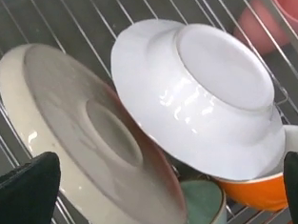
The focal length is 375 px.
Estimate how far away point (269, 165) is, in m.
0.362
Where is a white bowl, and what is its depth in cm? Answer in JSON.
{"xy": [200, 96], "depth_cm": 32.7}
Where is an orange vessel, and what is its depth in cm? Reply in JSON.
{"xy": [267, 186], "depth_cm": 33.9}
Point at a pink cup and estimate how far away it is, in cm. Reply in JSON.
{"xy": [291, 2], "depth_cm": 46.3}
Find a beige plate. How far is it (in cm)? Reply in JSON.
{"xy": [86, 135], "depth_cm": 26.0}
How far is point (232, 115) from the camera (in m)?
0.334
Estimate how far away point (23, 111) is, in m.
0.230
